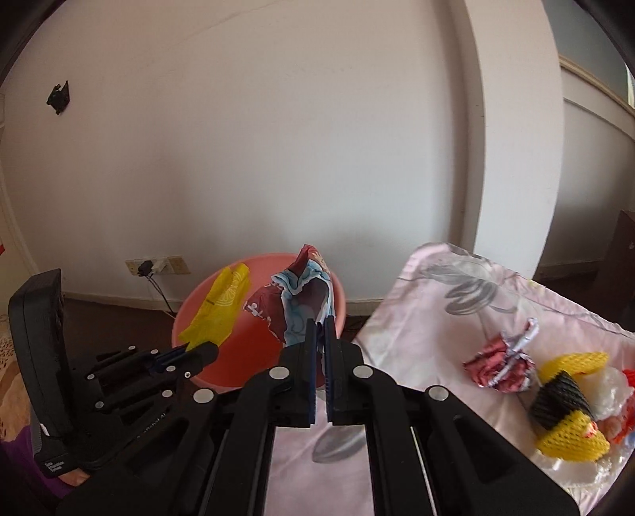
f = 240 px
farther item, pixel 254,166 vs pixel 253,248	pixel 253,248
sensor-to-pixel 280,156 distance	595 mm
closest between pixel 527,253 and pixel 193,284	pixel 527,253
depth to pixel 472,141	451 mm
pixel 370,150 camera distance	555 mm
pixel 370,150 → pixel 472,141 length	265 mm
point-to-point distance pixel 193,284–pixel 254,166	602 mm
